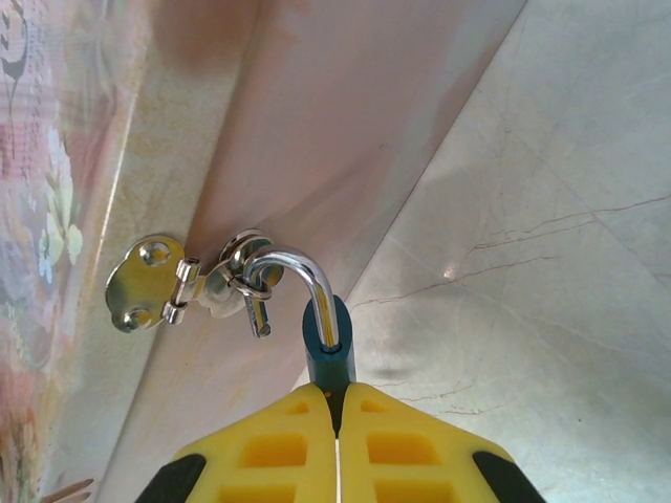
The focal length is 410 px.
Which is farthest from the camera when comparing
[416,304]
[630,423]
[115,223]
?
[416,304]

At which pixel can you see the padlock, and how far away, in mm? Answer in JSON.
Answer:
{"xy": [327, 356], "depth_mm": 90}

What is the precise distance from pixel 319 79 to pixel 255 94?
0.015 m

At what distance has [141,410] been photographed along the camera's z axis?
0.106 m

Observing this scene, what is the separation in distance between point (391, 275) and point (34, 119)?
0.332 ft

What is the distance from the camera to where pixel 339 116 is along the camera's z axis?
3.47 inches

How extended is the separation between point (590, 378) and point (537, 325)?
0.053 ft

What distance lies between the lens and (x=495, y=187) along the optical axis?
10.9cm

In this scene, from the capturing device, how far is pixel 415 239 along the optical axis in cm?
12.6

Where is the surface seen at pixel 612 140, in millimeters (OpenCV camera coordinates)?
(63, -25, 91)

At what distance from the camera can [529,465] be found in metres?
0.104

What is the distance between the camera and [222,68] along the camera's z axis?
63 mm

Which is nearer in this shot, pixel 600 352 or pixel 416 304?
pixel 600 352

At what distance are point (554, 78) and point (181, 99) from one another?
8.7 centimetres

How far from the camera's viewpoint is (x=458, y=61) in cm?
10.2

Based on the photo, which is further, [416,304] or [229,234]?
[416,304]

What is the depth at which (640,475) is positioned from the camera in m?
0.089

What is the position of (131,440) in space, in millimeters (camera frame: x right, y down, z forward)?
(-55, 51, 112)
